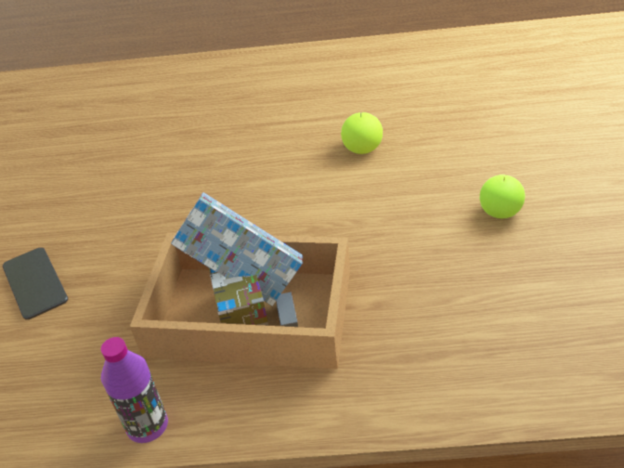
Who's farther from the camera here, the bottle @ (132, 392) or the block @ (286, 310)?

The block

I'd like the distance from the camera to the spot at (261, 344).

About 103.7 cm

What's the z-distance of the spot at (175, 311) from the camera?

About 116.0 cm

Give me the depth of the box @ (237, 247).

About 107.9 cm

